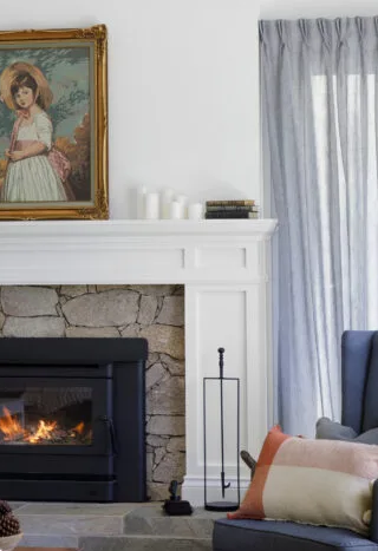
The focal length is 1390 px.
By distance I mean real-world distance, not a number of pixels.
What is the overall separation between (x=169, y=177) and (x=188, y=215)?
0.21 meters

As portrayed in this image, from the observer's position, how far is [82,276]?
20.8ft

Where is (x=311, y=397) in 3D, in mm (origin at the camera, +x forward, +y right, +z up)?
(6496, 564, -559)

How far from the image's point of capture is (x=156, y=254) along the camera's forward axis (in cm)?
628

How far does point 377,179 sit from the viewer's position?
6.44 meters

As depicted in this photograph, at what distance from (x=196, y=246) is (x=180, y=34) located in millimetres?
984

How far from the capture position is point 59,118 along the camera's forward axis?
6422 millimetres

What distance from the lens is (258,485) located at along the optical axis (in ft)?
16.3

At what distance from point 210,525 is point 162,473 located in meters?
0.54

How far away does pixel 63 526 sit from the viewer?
5983mm

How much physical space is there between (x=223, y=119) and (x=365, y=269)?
3.13ft

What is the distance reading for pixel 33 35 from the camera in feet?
21.0

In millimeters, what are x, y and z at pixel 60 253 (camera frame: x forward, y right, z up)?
(6332, -582, 102)

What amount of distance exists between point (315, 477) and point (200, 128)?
2109 millimetres

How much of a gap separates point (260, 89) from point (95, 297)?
125 cm

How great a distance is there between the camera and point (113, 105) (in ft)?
21.0

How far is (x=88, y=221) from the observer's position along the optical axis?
624cm

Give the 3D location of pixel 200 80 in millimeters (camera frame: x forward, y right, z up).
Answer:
(6353, 52, 893)
